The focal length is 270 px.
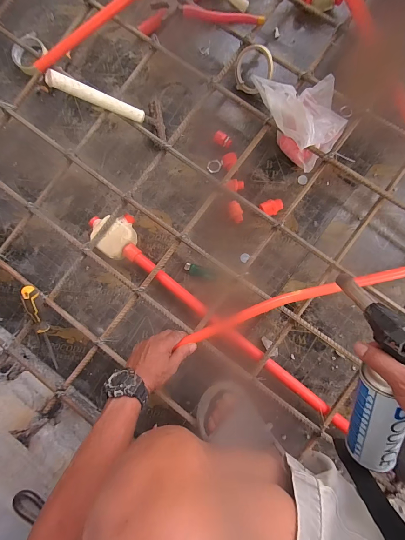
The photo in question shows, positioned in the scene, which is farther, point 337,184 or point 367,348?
point 337,184

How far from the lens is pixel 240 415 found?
51.6cm

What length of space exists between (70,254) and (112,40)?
0.557m

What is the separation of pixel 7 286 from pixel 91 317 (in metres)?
0.237

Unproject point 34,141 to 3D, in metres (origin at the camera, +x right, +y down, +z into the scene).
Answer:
(-0.438, -0.333, 0.704)

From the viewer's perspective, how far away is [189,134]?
26.11 inches

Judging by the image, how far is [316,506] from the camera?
23.9 centimetres

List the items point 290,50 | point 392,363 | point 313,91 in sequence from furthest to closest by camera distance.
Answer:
point 290,50
point 313,91
point 392,363

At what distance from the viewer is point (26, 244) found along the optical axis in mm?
681

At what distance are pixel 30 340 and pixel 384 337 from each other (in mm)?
725

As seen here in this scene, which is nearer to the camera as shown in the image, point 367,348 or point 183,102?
point 367,348

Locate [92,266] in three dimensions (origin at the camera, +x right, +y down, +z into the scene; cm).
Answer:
(-26.9, -1.0, 66.5)

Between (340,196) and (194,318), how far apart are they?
44.0cm

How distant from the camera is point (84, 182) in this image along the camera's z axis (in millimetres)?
683

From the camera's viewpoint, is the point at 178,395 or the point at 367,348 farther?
the point at 178,395

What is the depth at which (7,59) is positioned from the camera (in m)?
0.725

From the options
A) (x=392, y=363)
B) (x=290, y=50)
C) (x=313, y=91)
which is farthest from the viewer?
(x=290, y=50)

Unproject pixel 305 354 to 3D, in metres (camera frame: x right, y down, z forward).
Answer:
(0.233, 0.190, 0.613)

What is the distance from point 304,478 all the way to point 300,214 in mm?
508

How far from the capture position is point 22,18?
0.715 meters

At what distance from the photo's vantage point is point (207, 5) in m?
0.676

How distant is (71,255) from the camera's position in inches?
26.77

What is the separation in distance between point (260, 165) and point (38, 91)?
2.001ft
